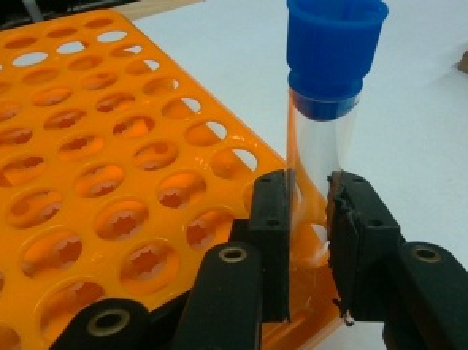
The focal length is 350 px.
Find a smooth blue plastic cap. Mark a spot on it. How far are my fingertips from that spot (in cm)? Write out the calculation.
Where the fingertips would meet: pixel (305, 213), depth ≈ 11.4 cm
Smooth blue plastic cap: pixel (333, 27), depth ≈ 4.7 cm
Forward = object depth - fingertip depth = 4.7 - 11.4 = -6.7 cm
Right of the fingertips ≈ -0.2 cm
Down from the fingertips ≈ -3.0 cm
Straight-line distance = √(forward² + right² + down²) = √((-6.7)² + (-0.2)² + (-3.0)²) = 7.3 cm
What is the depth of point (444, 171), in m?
0.201
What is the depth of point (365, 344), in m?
0.137
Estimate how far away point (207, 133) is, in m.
0.149
